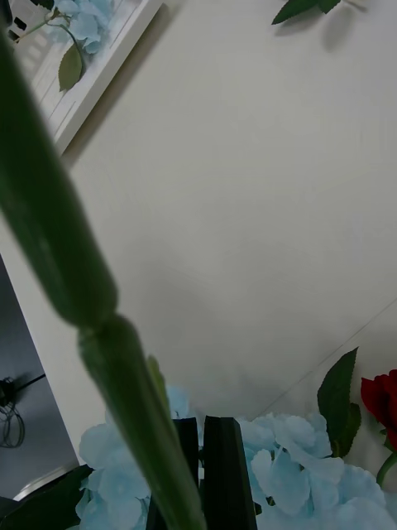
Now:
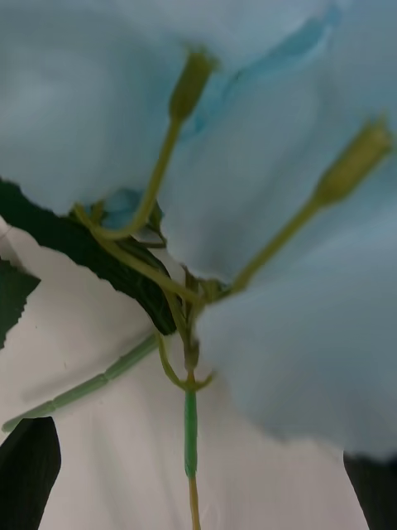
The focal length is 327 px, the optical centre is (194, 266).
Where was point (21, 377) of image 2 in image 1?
out of view
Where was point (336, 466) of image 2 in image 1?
out of view
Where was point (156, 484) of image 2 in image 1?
out of view
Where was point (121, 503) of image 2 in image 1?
out of view
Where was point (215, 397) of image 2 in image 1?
out of view
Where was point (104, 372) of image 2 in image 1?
out of view
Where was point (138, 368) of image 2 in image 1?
out of view
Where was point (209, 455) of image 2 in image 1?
out of view
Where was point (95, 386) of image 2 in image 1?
out of view
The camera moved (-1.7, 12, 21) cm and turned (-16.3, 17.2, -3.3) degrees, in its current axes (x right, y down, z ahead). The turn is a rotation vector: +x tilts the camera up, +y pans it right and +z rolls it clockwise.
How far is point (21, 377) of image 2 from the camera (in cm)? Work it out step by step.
In image 1: out of view, so can't triangulate
Depth: about 16.6 cm
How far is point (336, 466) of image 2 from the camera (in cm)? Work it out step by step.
In image 1: out of view, so can't triangulate
Depth: about 12.6 cm
